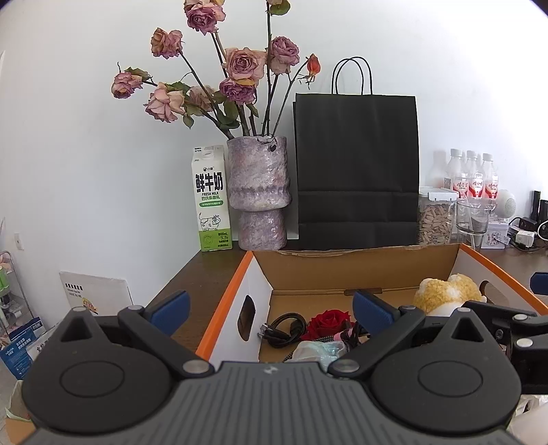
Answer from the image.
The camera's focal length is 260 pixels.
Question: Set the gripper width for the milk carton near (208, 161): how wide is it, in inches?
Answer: Around 2.8 inches.

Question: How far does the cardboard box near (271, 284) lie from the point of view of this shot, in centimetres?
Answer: Around 36.7 centimetres.

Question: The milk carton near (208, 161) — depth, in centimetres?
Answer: Around 52.1 centimetres.

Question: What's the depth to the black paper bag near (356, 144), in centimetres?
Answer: Around 46.6 centimetres.

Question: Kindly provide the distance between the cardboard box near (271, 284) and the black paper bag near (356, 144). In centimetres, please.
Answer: Around 31.6 centimetres.

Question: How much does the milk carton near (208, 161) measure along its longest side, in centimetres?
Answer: Around 23.1 centimetres.

